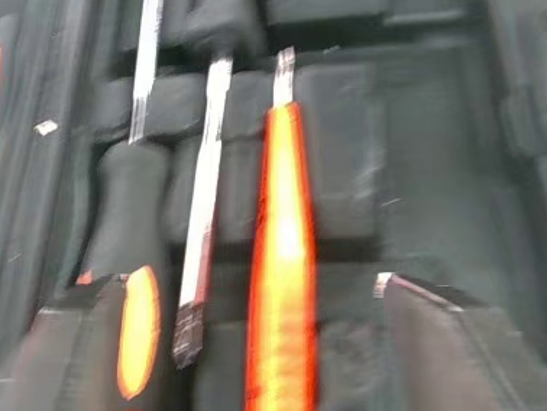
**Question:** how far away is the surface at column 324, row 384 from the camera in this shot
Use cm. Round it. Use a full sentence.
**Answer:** In camera coordinates, the surface at column 324, row 384 has a depth of 13 cm.

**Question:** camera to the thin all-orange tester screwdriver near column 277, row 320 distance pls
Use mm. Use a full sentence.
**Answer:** Along the camera's viewing axis, the thin all-orange tester screwdriver near column 277, row 320 is 128 mm out.

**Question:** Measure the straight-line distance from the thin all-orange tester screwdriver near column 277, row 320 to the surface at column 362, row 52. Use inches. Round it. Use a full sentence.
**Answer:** distance from the thin all-orange tester screwdriver near column 277, row 320 to the surface at column 362, row 52 is roughly 4 in

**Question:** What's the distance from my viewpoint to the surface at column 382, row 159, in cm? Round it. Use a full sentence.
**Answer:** The camera is separated from the surface at column 382, row 159 by 15 cm.

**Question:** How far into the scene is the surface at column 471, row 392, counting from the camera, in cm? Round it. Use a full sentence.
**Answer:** The camera sees the surface at column 471, row 392 at a depth of 10 cm.

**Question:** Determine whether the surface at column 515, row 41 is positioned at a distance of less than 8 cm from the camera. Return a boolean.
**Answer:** false

